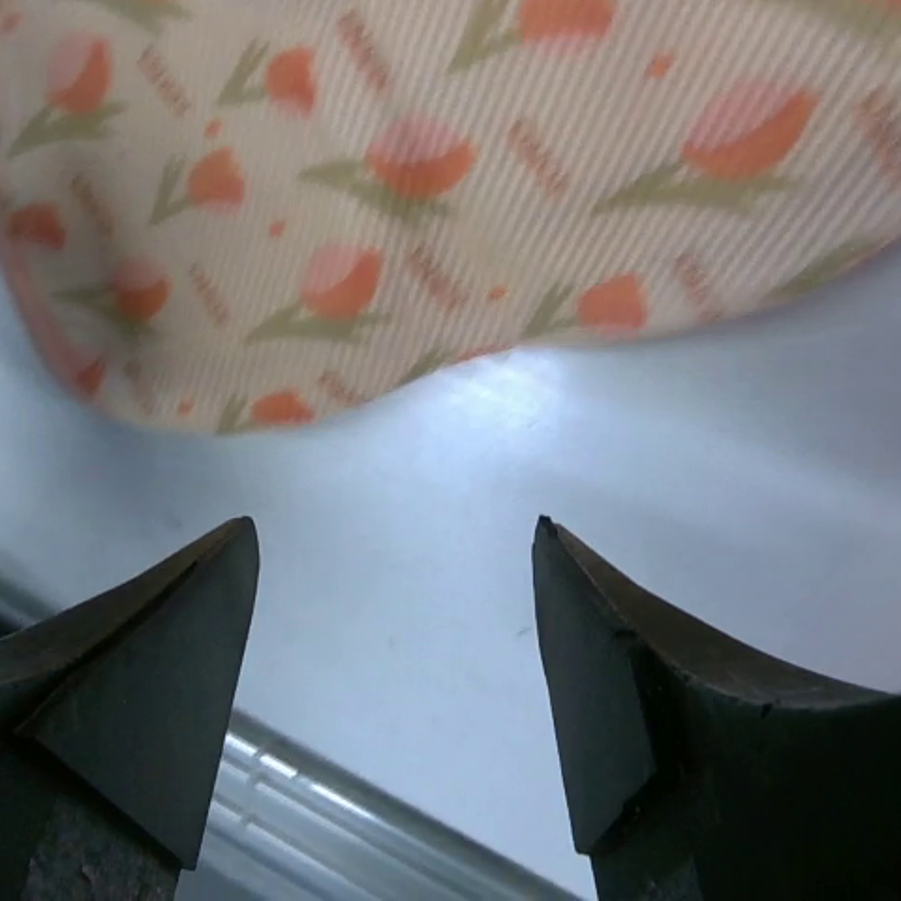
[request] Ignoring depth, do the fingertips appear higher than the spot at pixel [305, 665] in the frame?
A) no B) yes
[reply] B)
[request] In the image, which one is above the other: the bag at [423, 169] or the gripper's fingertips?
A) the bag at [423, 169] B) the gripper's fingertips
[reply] A)
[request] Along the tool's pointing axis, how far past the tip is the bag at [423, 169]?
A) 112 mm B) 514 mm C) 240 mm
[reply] A)
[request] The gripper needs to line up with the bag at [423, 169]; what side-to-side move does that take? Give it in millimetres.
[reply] right: 6 mm
